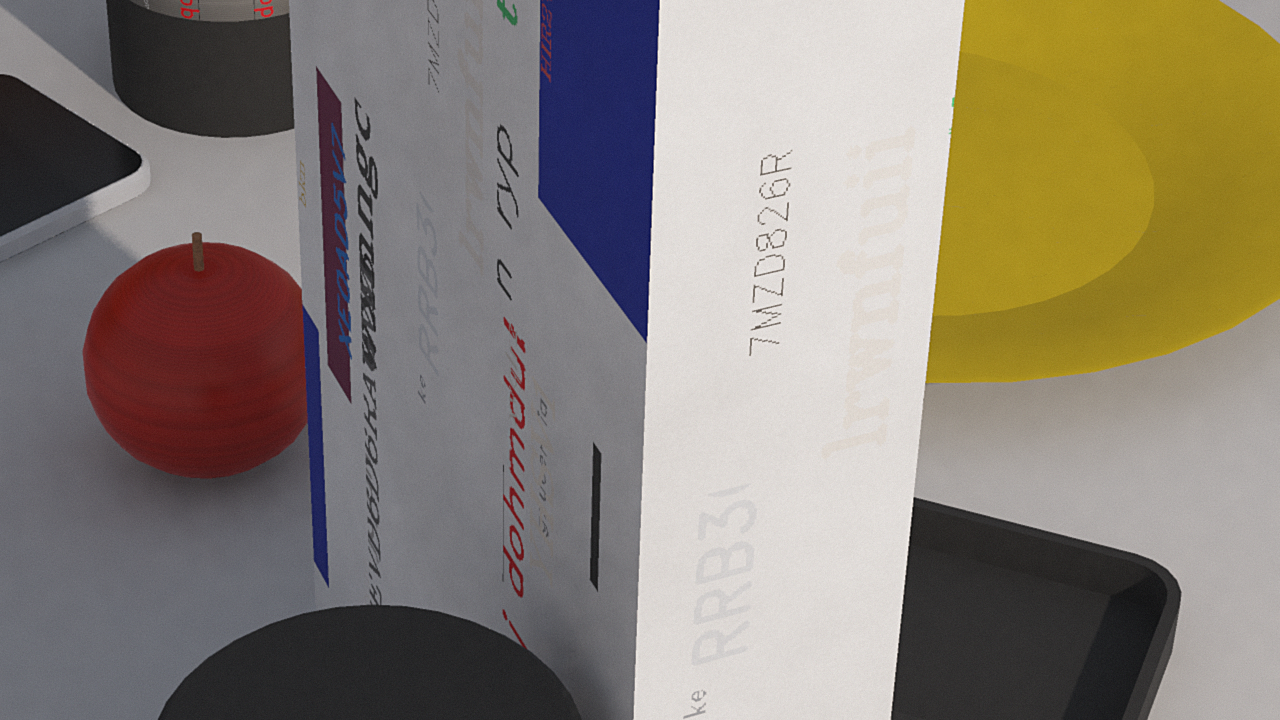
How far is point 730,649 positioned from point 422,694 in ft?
0.182

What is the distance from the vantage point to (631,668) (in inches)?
21.33

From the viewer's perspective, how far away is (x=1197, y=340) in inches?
32.31

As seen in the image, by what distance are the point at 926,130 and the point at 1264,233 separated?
1.306 feet

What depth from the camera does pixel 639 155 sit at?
483mm

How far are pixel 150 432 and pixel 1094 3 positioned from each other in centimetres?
36.3

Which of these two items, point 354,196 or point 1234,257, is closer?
point 354,196

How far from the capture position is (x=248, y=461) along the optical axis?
30.66 inches

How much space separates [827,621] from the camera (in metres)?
0.553

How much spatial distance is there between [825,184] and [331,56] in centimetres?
16.9

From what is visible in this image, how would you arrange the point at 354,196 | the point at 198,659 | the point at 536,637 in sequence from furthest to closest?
1. the point at 198,659
2. the point at 354,196
3. the point at 536,637

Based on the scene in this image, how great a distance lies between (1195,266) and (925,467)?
0.373ft

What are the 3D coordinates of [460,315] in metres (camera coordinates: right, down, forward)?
(-0.034, -0.008, 0.589)

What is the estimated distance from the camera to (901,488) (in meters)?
0.542

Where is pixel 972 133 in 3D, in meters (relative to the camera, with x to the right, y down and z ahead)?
(0.100, -0.068, 0.934)

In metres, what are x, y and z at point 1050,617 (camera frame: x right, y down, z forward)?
(0.100, 0.063, 0.757)

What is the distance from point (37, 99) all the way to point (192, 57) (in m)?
0.052

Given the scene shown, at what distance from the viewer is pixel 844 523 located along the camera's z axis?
54.1 centimetres

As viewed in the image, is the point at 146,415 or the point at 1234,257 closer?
the point at 146,415

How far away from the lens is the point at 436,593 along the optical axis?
0.648 metres

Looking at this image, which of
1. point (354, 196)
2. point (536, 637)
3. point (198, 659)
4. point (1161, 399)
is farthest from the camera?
point (1161, 399)

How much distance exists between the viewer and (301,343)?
2.541ft
